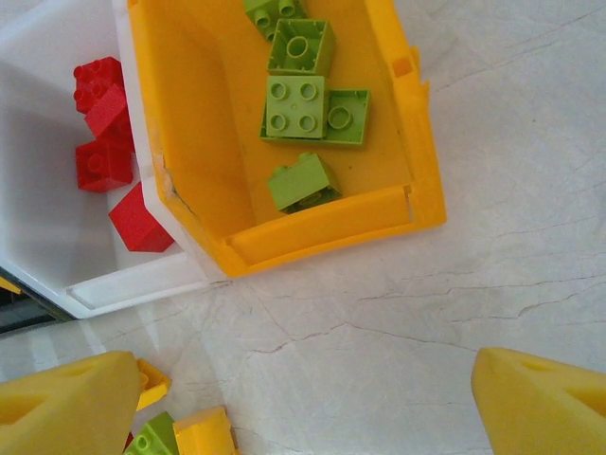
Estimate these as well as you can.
Prompt: How should the jaws travel relative to themselves to get to the green brick near <156, 438>? Round it.
Response: Approximately 4 inches to the left, 6 inches down and 3 inches forward.

Prompt: What distance is the orange bin near <321, 232> from the robot's fingertips? Round it.
Response: The orange bin near <321, 232> is 4 inches away.

Prompt: lateral/vertical alignment correction for the yellow brick near <203, 431>
Round it.
Response: Correction is 2 inches to the left and 5 inches down.

Prompt: how much further forward from the gripper tips to the yellow brick near <203, 431>
Round it.
Response: 3 inches forward.

